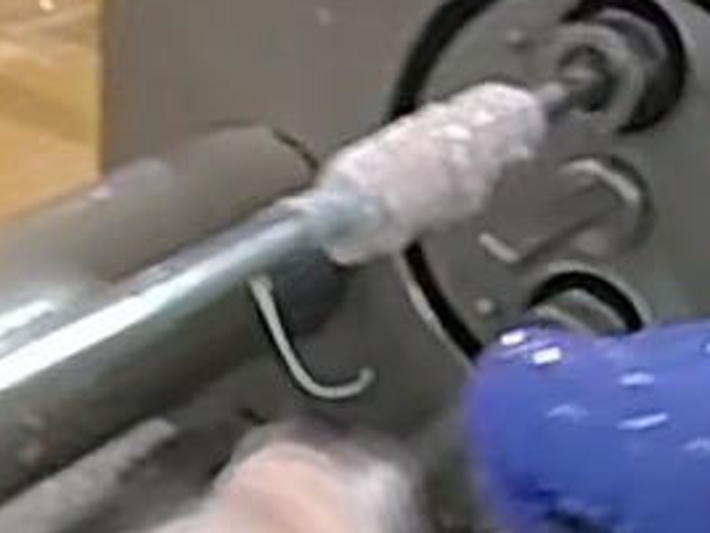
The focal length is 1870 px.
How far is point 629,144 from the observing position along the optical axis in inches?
37.89

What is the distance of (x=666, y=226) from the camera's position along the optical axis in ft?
3.153

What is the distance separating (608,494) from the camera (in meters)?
0.293

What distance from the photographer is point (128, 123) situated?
1.125 meters

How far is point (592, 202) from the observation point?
38.06 inches

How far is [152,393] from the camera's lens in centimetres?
91.8

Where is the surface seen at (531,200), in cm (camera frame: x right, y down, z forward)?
(9.3, -3.5, 99.0)

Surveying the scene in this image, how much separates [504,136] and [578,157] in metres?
0.180

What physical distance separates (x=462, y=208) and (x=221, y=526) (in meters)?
0.164

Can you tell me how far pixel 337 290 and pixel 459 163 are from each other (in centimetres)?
32.3

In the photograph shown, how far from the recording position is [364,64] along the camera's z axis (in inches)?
40.12

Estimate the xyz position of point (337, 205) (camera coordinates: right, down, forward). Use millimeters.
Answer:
(-7, -23, 721)

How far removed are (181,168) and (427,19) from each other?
155mm

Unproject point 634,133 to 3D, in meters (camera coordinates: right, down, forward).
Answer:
(0.143, -0.068, 0.956)

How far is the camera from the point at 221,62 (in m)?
1.079

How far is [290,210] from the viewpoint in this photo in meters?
0.722
